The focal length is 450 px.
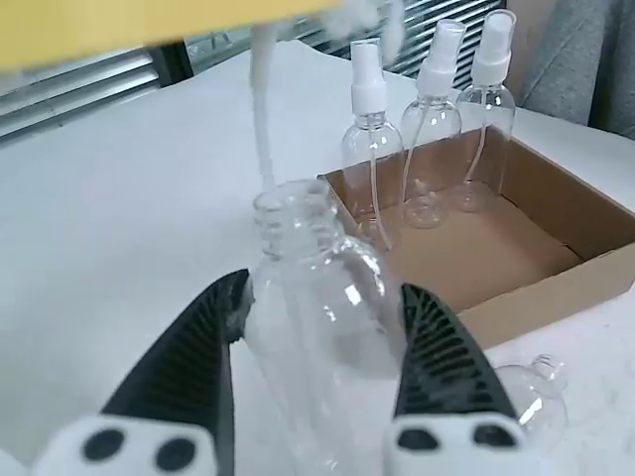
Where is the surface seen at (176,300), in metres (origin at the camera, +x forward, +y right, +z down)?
(0.328, -0.110, 0.046)

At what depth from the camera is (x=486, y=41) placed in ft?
0.965

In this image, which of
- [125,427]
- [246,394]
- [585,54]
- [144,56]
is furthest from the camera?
[144,56]

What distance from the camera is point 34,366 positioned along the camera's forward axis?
294 millimetres

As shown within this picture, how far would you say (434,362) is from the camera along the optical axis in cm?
9.7

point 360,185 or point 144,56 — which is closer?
point 360,185

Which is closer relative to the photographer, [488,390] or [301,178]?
[488,390]

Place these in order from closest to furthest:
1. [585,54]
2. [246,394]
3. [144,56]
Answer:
1. [246,394]
2. [585,54]
3. [144,56]

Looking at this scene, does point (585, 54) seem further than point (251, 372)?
Yes

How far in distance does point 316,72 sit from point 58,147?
365 mm

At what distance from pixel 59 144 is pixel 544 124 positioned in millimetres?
573

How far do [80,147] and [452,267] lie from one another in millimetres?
467

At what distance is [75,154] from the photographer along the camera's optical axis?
1.748 feet

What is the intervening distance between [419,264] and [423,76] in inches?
5.15

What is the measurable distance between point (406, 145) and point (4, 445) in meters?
0.307

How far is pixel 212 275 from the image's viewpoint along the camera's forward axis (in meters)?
0.346

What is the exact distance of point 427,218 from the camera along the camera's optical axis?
0.359 meters

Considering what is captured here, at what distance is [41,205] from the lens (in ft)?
1.472

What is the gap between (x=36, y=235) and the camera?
1.344 feet

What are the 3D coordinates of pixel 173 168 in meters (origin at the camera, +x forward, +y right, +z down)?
(0.484, -0.165, -0.076)

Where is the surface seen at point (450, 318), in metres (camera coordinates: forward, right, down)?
(0.111, 0.031, 0.020)

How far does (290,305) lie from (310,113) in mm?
473

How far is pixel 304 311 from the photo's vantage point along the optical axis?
0.404 feet
